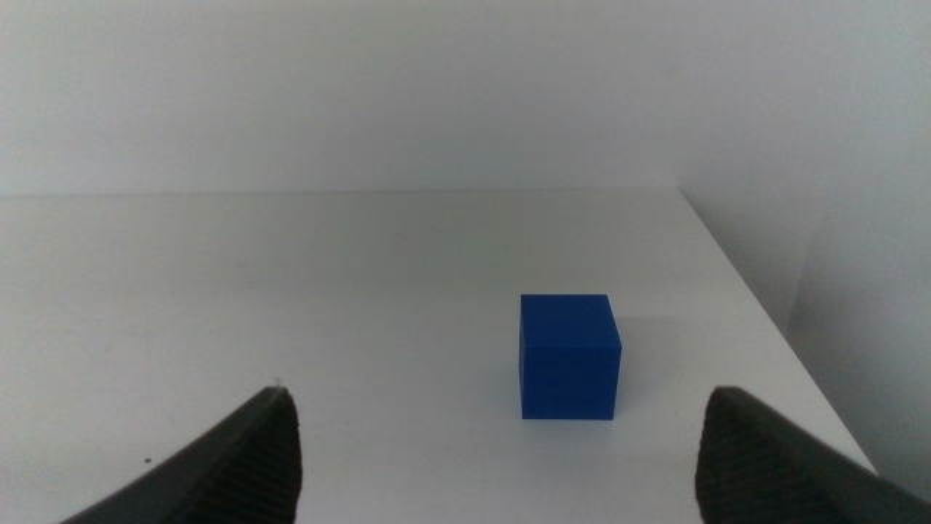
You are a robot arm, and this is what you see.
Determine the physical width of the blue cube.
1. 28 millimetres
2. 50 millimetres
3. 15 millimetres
2
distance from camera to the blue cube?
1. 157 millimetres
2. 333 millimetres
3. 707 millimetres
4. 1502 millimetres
2
